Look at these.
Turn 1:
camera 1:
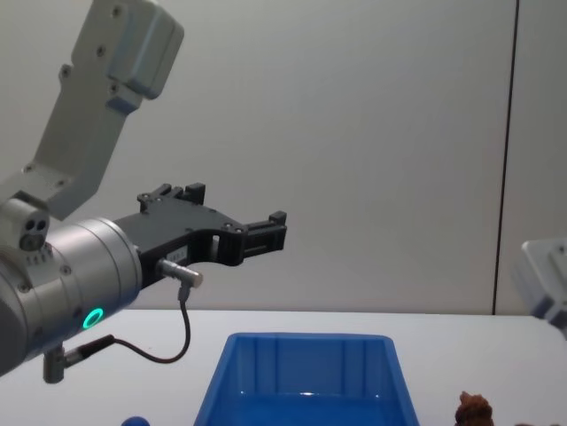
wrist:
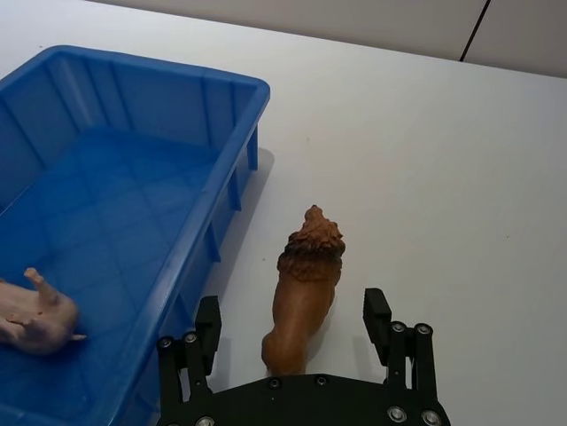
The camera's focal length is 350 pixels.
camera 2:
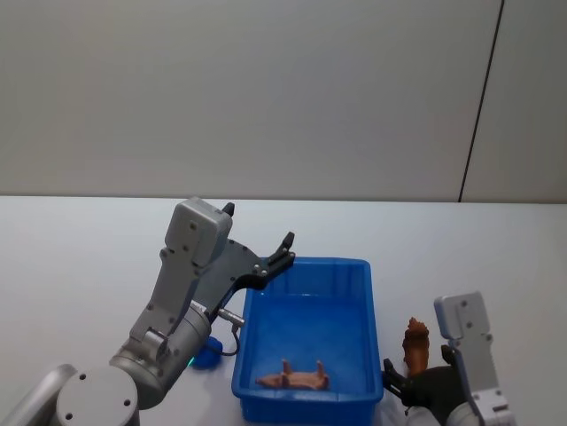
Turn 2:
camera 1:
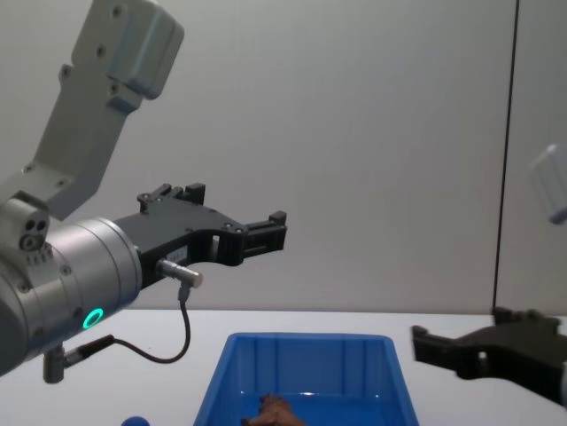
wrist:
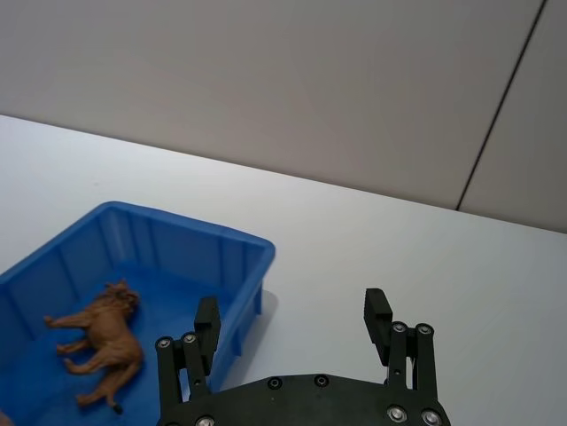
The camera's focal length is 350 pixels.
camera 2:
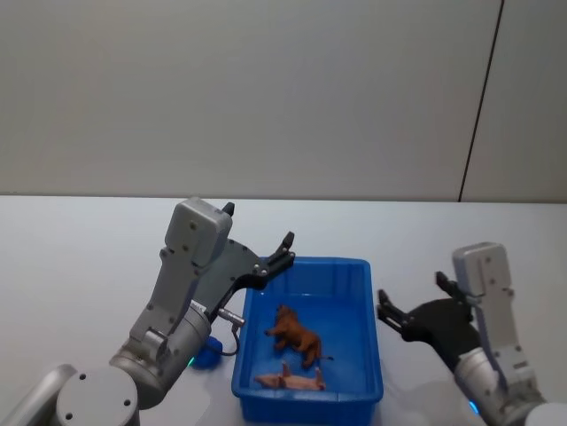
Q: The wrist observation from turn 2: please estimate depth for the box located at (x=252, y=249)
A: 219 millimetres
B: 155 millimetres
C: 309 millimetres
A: C
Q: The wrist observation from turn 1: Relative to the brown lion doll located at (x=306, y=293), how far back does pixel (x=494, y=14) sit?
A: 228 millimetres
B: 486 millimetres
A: A
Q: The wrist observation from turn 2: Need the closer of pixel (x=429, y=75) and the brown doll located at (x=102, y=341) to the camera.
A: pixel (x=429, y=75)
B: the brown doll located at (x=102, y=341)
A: B
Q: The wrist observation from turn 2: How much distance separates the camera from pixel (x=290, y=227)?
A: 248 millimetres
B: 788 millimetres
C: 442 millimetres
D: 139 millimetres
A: C
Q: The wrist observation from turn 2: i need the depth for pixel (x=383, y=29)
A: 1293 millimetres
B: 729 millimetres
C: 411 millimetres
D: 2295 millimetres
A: C
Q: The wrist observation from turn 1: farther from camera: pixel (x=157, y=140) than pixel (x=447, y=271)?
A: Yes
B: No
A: A
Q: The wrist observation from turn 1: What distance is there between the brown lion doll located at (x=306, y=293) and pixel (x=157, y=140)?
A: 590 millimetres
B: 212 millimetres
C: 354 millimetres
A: B
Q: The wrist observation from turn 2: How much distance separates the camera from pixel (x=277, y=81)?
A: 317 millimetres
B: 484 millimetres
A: B
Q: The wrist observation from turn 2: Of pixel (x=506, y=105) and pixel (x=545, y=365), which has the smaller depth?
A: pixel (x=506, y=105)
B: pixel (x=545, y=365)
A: B
